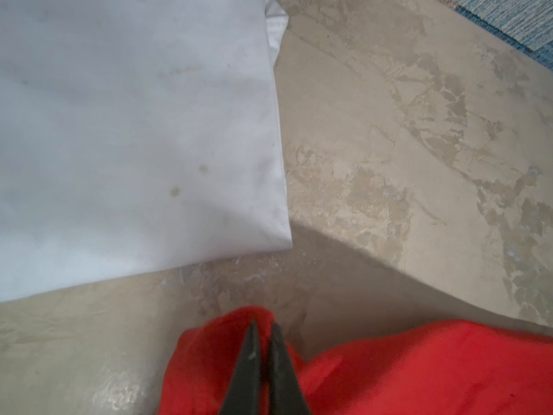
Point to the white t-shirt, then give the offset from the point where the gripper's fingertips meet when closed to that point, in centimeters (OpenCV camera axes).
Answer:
(105, 143), offset (-10.3, -8.6, 4.6)

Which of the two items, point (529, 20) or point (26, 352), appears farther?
point (529, 20)

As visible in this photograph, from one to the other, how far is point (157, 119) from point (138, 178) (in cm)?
4.0

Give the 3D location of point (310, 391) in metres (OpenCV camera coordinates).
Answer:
(0.026, 0.136, 0.190)

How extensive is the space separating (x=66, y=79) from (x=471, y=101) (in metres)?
0.386

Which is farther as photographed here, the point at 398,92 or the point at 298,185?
the point at 398,92

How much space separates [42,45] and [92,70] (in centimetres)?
3.0

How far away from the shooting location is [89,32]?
144 millimetres

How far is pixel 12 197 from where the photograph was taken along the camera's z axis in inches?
4.97

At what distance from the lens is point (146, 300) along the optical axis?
16.7 centimetres

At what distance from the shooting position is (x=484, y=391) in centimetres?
24.1

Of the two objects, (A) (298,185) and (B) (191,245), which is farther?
(A) (298,185)

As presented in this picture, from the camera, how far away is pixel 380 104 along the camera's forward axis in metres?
0.241

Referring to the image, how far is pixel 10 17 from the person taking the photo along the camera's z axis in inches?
5.10

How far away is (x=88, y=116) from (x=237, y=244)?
124 millimetres

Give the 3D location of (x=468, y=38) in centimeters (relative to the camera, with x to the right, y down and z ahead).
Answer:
(22.9, -18.9, 28.6)

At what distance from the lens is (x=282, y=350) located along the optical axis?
0.256 feet

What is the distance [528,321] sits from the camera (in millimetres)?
273
